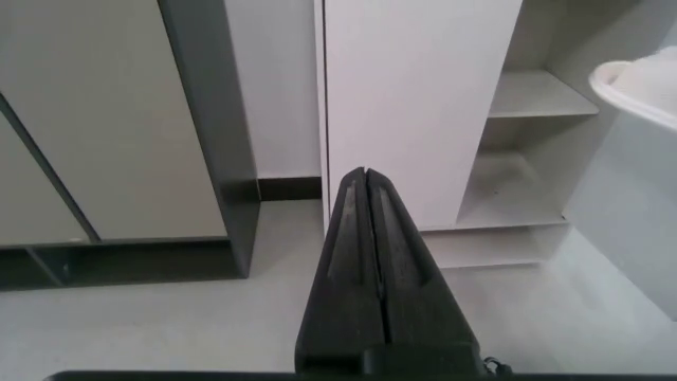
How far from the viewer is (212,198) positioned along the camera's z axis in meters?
0.516

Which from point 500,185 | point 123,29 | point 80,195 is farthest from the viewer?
point 500,185

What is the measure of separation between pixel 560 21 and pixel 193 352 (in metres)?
0.845

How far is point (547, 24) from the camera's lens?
61.0cm

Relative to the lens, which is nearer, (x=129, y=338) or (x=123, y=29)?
(x=123, y=29)

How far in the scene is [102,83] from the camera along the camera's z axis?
1.273ft

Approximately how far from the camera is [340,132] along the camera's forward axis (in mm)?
461

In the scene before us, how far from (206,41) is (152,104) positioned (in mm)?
118

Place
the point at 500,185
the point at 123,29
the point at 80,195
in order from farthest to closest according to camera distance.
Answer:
the point at 500,185, the point at 80,195, the point at 123,29

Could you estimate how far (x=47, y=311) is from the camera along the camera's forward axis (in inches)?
23.81

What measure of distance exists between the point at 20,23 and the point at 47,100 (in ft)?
0.272

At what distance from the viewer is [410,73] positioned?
16.27 inches

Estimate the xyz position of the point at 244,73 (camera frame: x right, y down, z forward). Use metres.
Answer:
(-0.172, -0.224, 0.635)

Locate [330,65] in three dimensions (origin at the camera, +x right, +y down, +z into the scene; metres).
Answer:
(-0.009, -0.151, 0.400)

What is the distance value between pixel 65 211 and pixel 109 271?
18.4 cm

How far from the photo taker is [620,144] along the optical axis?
1.643ft

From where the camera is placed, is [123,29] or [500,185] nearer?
[123,29]

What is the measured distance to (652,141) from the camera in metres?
0.469

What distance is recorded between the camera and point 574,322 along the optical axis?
0.609 metres

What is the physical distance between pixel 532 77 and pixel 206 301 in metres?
0.704

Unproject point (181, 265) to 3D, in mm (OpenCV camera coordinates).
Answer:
(-298, 133, 653)

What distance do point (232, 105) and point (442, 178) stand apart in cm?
36.6

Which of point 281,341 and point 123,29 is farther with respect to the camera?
point 281,341
